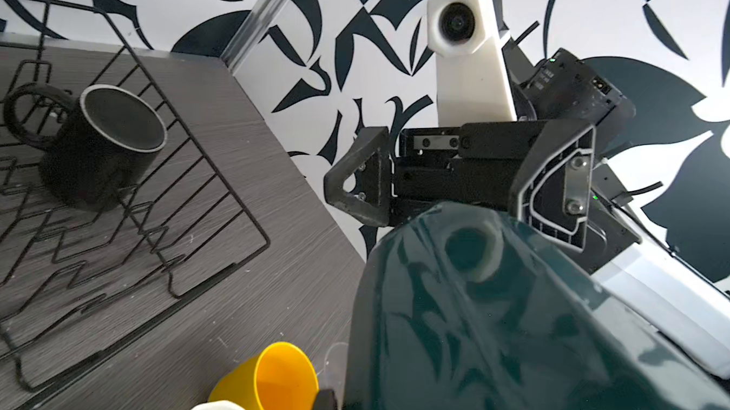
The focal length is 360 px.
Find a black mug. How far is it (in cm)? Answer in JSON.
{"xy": [112, 135], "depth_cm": 33.9}
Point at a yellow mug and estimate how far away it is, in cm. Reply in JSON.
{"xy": [274, 385], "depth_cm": 41.1}
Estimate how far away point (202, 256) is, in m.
0.500
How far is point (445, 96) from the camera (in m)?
0.236
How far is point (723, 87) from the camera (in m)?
0.571
